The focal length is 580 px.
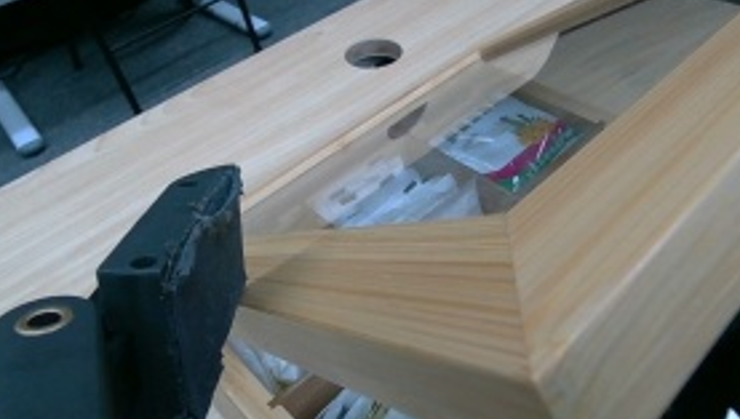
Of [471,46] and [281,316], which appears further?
[471,46]

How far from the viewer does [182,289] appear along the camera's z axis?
0.08 m

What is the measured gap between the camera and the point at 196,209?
97 millimetres

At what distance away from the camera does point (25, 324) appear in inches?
2.91

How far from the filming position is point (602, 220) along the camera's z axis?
0.08 m

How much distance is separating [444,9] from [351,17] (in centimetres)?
8.9

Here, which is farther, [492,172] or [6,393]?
[492,172]

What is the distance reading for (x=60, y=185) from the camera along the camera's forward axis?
414 millimetres

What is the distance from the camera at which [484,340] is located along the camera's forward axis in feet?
0.23

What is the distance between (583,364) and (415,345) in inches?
0.90

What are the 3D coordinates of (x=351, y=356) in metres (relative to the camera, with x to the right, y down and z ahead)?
(-0.003, 0.024, 0.094)

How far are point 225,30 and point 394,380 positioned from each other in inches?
81.50

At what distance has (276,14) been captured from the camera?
2.05 metres

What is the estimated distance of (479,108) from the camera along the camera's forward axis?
31.6cm

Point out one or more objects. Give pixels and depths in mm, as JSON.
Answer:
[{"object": "raised lid", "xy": [629, 236], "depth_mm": 69}]

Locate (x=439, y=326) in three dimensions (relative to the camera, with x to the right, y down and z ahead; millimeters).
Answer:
(9, 16, 77)

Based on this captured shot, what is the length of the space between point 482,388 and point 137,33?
2211 mm

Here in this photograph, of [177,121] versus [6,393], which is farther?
[177,121]
